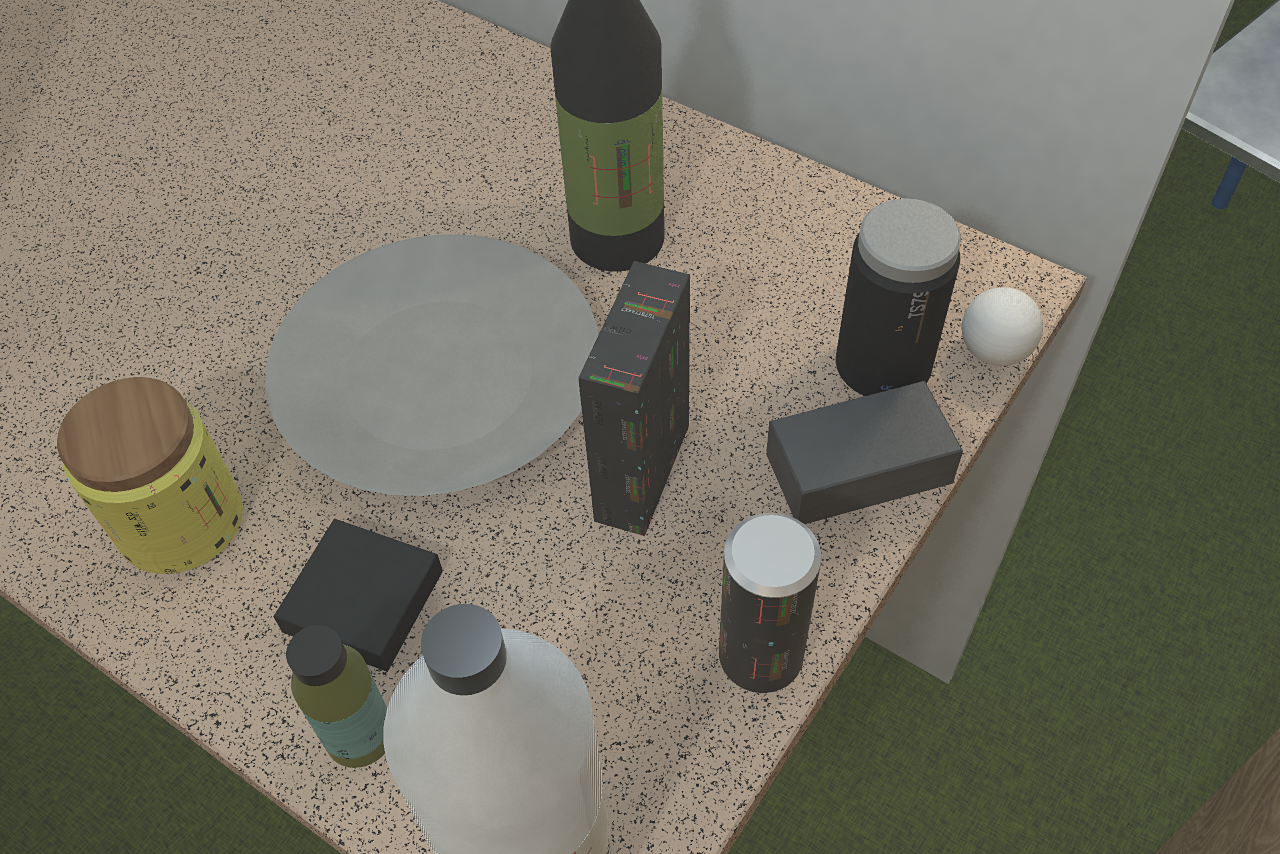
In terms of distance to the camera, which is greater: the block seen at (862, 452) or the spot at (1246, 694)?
The spot at (1246, 694) sits farther back.
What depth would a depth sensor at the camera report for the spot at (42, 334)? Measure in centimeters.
96.8 cm or so.
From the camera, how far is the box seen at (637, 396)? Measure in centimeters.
72.1 cm.
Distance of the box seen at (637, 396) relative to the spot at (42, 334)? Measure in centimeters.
My estimate is 52.3 cm.
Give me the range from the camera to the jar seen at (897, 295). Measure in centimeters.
81.2 cm, roughly.
